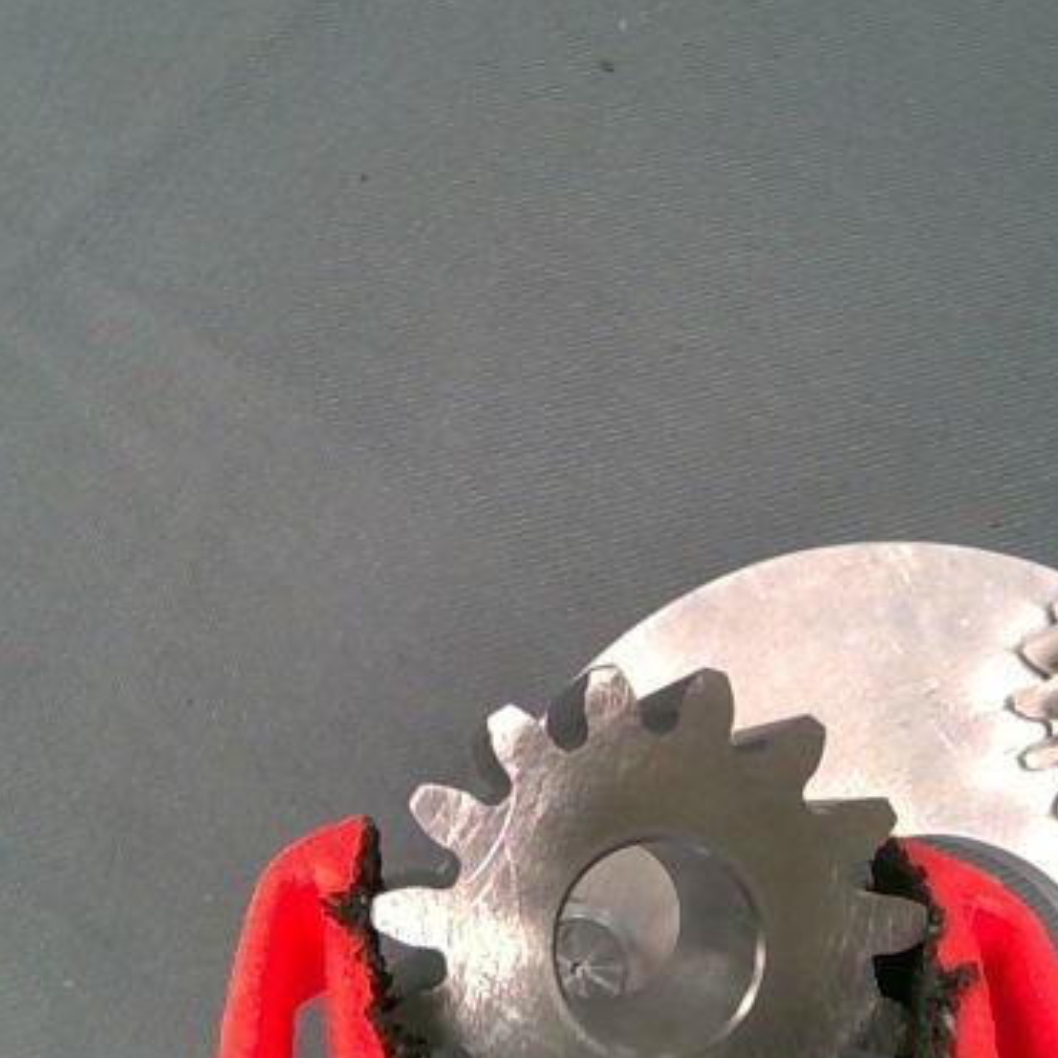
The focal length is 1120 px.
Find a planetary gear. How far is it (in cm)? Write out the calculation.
Position in the image: (723, 1007)
Opposite edges: (452, 885), (869, 1040)
Apparent span = √((869 − 452)² + (1040 − 885)²) = 445 px
Actual span ≈ 3.3 cm
Distance = focal length × actual span ÷ apparent span = 1120 × 3.3 ÷ 445 = 8.3 cm
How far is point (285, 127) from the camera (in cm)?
18.7
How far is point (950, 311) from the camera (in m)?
0.19
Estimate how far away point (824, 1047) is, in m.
0.08
